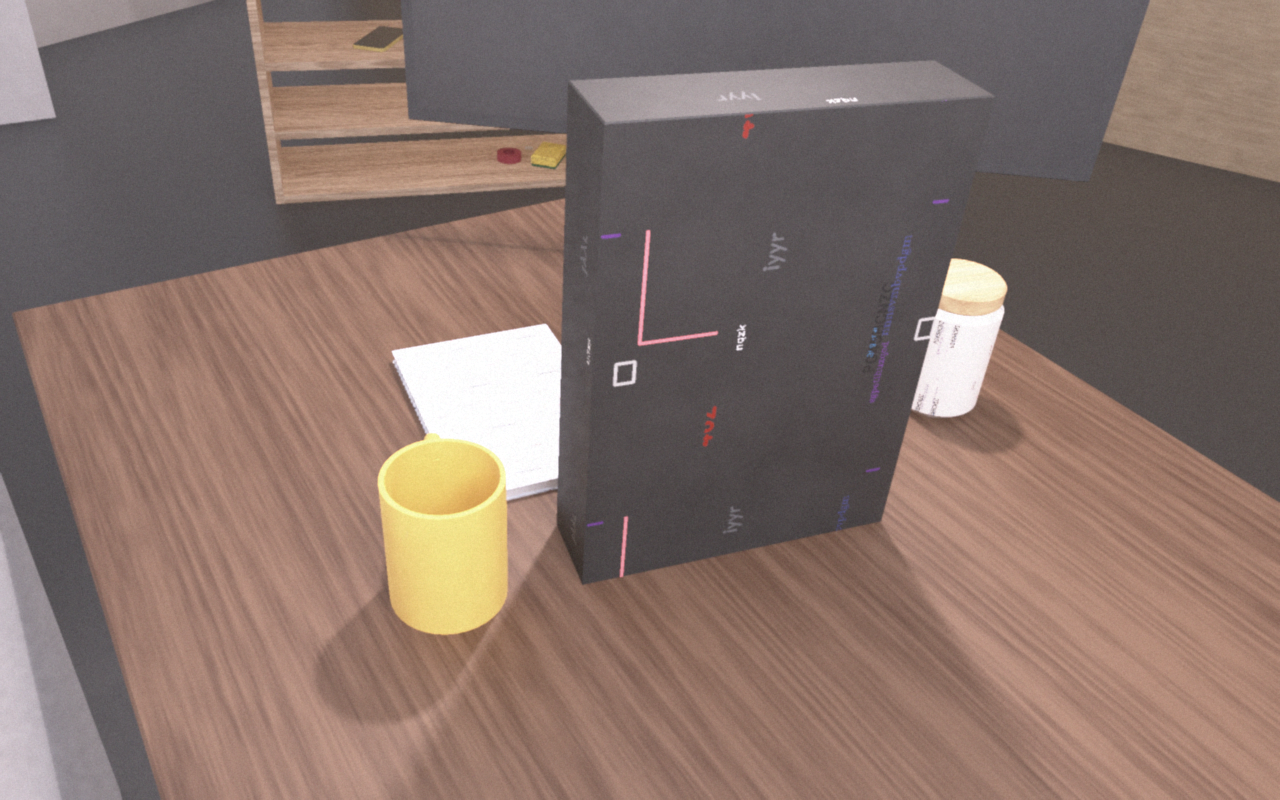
Input: What distance is the box at (749, 300) from the camera at?
A) 111.2 cm B) 54.9 cm C) 225.2 cm D) 456.0 cm
Output: B
Input: Who is nearer to the camera, the point at (192, 173) or the mug at (445, 551)?
A) the mug at (445, 551) B) the point at (192, 173)
Output: A
Input: Which would the camera see as farther away: the point at (1088, 375) or the book at (493, 399)?
A) the book at (493, 399) B) the point at (1088, 375)
Output: B
Input: From where this photo was taken, how far away is the jar at (960, 340)?
A) 139.4 cm B) 75.0 cm C) 40.4 cm D) 259.1 cm
Output: B
Input: Answer this for the image: the point at (555, 145) closer to the camera than the point at (419, 63)?
A) No B) Yes
Output: A
Input: Find the distance between the point at (607, 192) and the camera.
A) 99.0 cm B) 48.4 cm
Output: B
